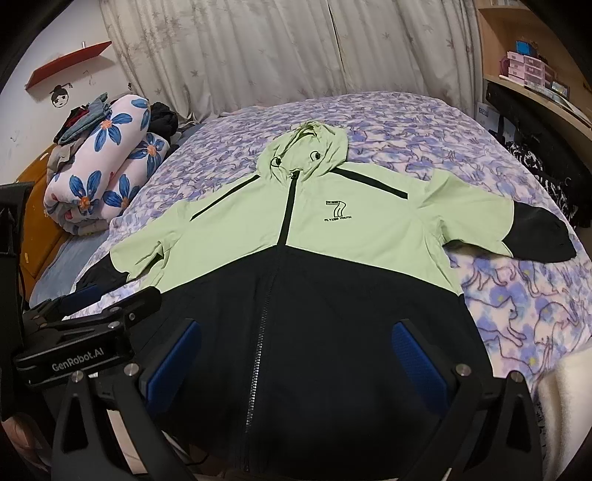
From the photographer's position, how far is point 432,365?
6.7 centimetres

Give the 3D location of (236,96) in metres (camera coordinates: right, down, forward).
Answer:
(-0.416, -1.084, 1.237)

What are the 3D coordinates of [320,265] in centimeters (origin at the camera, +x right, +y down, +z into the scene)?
(3.5, 1.6, 33.4)

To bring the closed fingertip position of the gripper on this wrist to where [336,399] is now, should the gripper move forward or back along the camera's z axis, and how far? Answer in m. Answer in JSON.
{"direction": "forward", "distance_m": 0.070}

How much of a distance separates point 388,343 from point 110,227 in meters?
0.902

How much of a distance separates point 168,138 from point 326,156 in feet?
3.624

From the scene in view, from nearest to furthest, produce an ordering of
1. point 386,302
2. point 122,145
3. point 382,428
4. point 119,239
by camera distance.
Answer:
point 382,428
point 386,302
point 119,239
point 122,145

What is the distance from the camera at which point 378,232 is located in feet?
1.169

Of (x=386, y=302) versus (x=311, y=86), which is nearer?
(x=386, y=302)

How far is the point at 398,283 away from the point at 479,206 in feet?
0.956

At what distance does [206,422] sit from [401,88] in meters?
1.657

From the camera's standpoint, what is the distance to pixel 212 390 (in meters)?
0.224

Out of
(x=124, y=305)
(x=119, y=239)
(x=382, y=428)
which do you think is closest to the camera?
(x=124, y=305)

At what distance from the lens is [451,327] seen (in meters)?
0.217

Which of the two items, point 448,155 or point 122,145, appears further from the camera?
point 122,145

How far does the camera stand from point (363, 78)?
1.024 m

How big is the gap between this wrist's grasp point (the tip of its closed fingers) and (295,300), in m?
0.170

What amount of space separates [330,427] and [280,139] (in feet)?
2.384

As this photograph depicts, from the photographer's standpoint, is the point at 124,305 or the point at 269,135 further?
the point at 269,135

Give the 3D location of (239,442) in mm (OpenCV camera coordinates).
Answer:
(-62, 205, 178)

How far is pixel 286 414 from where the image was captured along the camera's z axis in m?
0.196

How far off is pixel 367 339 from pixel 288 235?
23.4 cm

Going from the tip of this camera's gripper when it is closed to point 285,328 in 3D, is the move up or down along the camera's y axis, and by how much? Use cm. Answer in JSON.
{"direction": "down", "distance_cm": 5.4}

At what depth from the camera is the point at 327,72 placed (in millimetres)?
1045

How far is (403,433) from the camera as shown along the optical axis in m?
0.154

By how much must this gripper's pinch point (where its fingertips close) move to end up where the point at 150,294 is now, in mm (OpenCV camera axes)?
(-105, -8, 6)

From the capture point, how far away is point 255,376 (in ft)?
0.757
